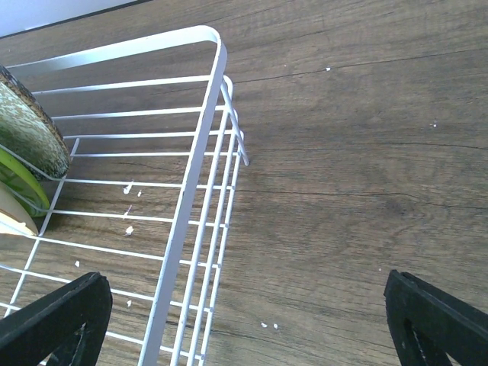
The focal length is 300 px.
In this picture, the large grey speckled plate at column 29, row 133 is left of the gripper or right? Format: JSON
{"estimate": "left"}

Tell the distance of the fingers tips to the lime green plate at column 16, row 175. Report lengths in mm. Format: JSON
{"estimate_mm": 257}

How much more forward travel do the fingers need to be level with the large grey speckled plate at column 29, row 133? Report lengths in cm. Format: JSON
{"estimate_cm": 18.1}

